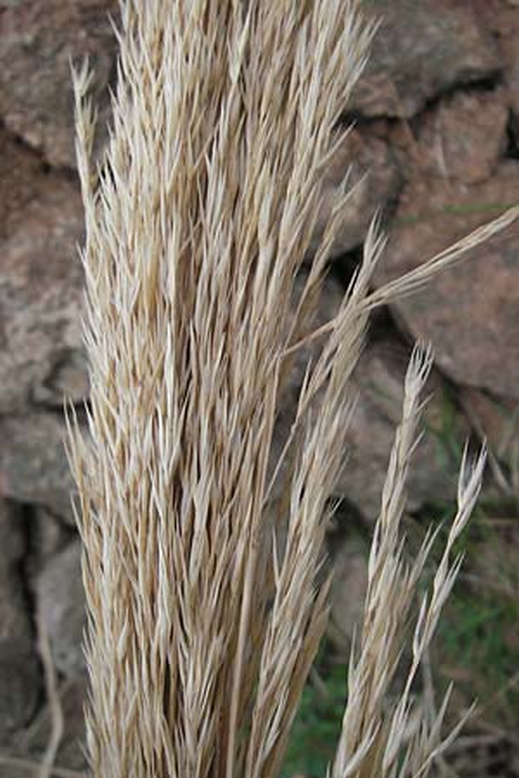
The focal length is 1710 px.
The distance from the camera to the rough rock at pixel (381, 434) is 100.6 cm.
